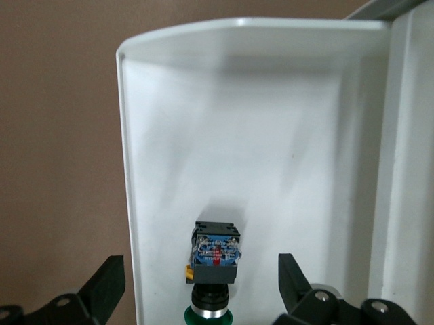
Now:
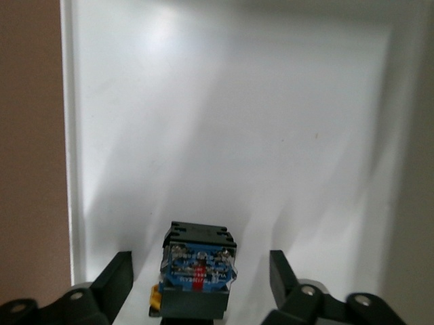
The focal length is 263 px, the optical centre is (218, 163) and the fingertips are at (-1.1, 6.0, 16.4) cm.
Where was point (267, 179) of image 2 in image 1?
[259, 188]
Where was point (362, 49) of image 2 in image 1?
[321, 94]
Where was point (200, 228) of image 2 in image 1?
[215, 225]
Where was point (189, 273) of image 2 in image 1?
[210, 254]
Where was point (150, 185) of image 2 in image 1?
[180, 198]
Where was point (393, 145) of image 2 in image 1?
[349, 161]
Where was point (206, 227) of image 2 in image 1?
[219, 224]
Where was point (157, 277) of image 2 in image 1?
[189, 258]
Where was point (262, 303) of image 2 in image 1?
[260, 273]
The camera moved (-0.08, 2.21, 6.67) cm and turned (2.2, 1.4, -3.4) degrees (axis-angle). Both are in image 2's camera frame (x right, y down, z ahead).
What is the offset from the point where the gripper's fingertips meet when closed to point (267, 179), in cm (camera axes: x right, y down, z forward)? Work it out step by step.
Match in image 1: (259, 188)
Lens distortion: small
With the camera's turn undone = (259, 188) rotated by (-2.2, -1.4, 3.4) degrees = (251, 200)
Disparity in y = 200 - 179 = 21 px
Pixels from centre = 200 - 163 = 37 px
Depth = (focal length · move down - pixels from centre · move ahead) / disparity = (263 · 2.21 - 37 · 6.67) / 21 = (581.23 - 246.79) / 21 = 334.44 / 21 = 15.9 cm
Right of the camera = (x - centre x) · depth / focal length = (267 - 218) · 15.9 / 263 = 3.0 cm
Down from the camera = (y - centre y) · depth / focal length = (179 - 163) · 15.9 / 263 = 1.0 cm
From the fingertips = (right, down, depth) - fingertips = (3.0, 1.0, 15.9) - (-1.1, 6.0, 16.4) = (4.1, -5.0, -0.5) cm
Would closing now pinch that exact spot? no
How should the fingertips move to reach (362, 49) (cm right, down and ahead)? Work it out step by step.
Match in image 1: (321, 94)
Lens distortion: small
With the camera's turn undone = (321, 94) rotated by (-2.2, -1.4, 3.4) degrees = (316, 111)
Disparity in y = 111 - 49 = 62 px
Pixels from centre = 111 - 163 = -52 px
Depth = (focal length · move down - pixels from centre · move ahead) / disparity = (263 · 2.21 - (-52) · 6.67) / 62 = (581.23 - (-346.84)) / 62 = 928.07 / 62 = 15.0 cm
Right of the camera = (x - centre x) · depth / focal length = (362 - 218) · 15.0 / 263 = 8.2 cm
Down from the camera = (y - centre y) · depth / focal length = (49 - 163) · 15.0 / 263 = -6.5 cm
From the fingertips = (right, down, depth) - fingertips = (8.2, -6.5, 15.0) - (-1.1, 6.0, 16.4) = (9.3, -12.5, -1.4) cm
Would closing now pinch that exact spot? no
